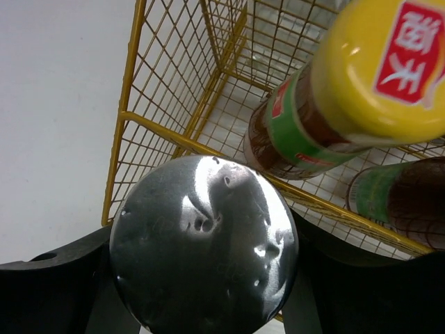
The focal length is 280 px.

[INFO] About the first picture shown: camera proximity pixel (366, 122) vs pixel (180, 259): Pixel (366, 122).
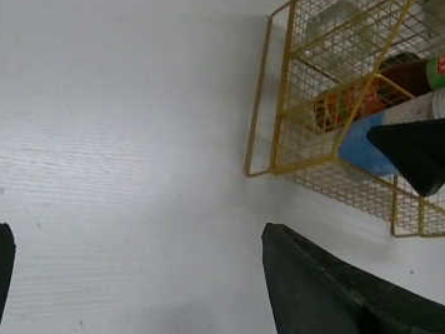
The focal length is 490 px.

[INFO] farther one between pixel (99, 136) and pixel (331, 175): Pixel (331, 175).
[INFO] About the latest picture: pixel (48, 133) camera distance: 16.1 inches.
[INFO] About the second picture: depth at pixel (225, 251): 19.6 inches.
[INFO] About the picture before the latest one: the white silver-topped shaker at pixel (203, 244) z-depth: 3.3 inches.
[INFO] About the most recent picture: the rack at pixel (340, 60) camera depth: 22.7 inches.
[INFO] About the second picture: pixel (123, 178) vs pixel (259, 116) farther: Pixel (259, 116).
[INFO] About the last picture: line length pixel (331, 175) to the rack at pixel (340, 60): 5.3 inches.
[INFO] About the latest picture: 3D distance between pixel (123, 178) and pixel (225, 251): 5.2 inches.
